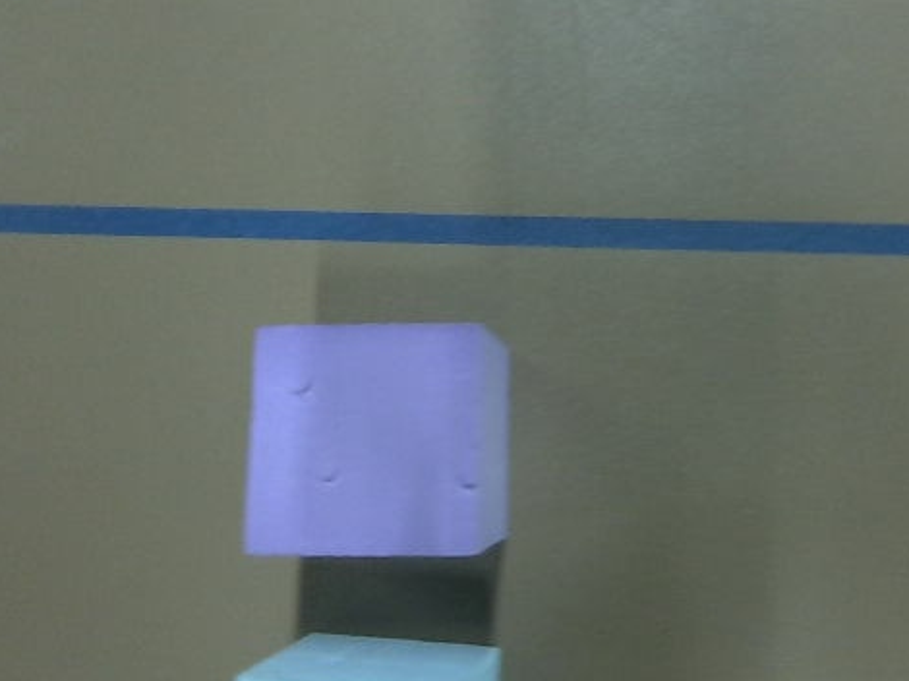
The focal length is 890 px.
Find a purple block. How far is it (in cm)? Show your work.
Pixel: (378, 418)
Edge pixels: (377, 325), (377, 556)
Size in pixels = 556 − 325 = 231 px
Real size ≈ 6.1 cm
Distance = focal length × real size ÷ size in pixels = 890 × 6.1 ÷ 231 = 23.5 cm
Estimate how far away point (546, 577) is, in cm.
29.2
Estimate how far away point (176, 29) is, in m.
0.32
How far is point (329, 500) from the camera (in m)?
0.24
